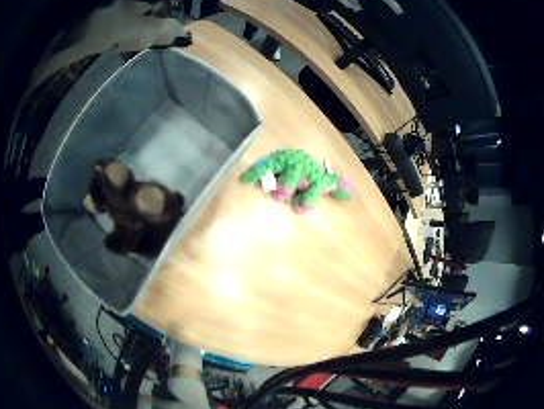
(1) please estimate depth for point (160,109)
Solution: 255 millimetres.
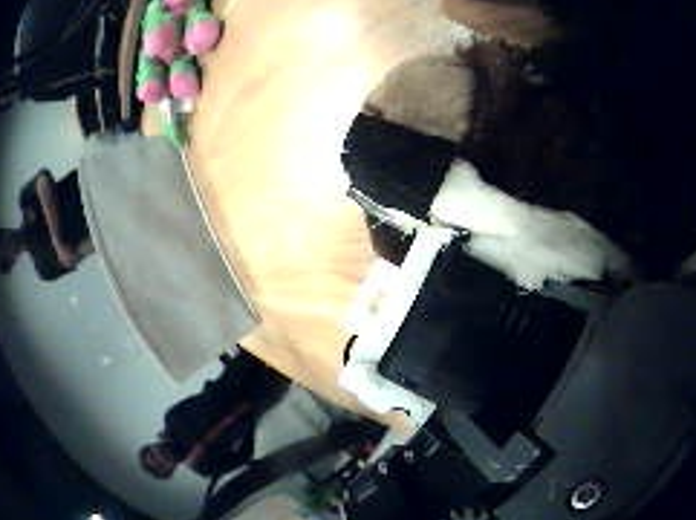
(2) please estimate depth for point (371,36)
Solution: 63 millimetres.
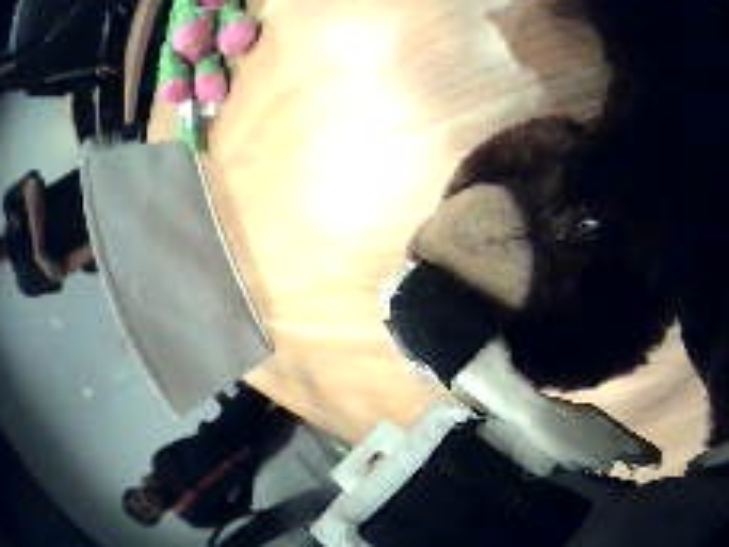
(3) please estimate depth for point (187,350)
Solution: 241 millimetres.
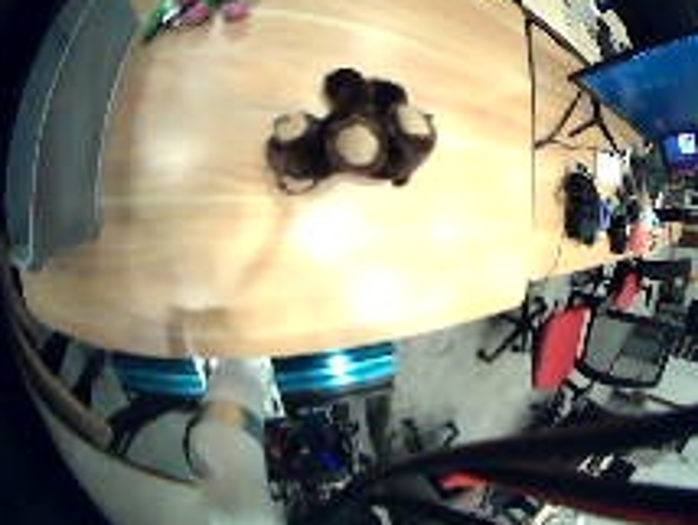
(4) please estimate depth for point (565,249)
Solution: 521 millimetres.
